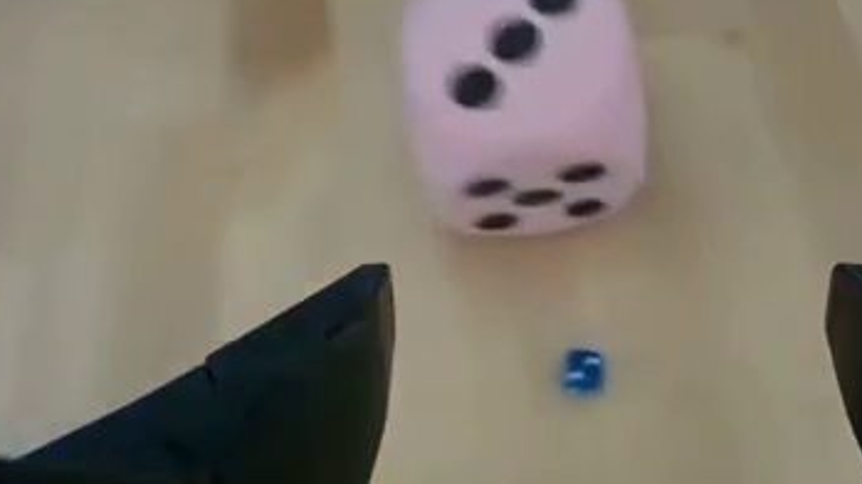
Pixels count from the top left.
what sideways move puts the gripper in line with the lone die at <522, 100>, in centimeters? left 1.3
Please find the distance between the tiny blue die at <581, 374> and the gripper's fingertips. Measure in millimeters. 202
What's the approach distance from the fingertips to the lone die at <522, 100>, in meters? 0.162
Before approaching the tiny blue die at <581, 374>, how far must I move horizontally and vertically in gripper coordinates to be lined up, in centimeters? right 0.9 / down 12.3
